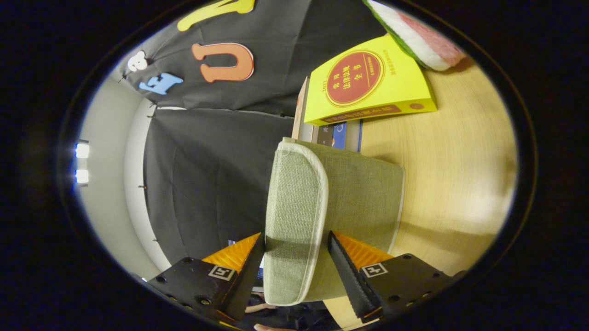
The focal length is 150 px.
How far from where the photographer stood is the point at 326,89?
268 millimetres

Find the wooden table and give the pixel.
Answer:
(460, 184)

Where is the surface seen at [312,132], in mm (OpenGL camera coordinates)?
(35, 107, -369)

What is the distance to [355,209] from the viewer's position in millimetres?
144

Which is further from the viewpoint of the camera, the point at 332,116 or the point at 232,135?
the point at 232,135

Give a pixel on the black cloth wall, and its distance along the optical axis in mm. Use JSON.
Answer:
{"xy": [207, 184], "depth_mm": 926}

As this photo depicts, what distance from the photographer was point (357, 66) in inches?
7.17

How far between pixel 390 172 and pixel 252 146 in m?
0.885

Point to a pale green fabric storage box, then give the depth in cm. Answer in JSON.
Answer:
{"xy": [368, 198], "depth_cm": 15.2}

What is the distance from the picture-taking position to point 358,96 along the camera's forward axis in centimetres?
19.6

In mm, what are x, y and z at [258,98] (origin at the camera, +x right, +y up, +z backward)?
(-219, 440, -708)

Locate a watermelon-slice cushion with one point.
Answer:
[414, 37]

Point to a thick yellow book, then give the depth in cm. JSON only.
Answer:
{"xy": [368, 87], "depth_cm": 17.4}

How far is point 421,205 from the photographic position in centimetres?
13.2

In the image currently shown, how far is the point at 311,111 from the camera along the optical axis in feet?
1.036

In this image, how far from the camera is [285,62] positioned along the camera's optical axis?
398 millimetres

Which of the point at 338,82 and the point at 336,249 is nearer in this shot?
the point at 336,249

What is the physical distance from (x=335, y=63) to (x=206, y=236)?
1.423 metres

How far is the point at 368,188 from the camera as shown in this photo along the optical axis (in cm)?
15.3

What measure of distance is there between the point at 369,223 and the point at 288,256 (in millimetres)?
102

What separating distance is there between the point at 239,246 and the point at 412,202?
21.1 centimetres

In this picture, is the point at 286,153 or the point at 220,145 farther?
the point at 220,145
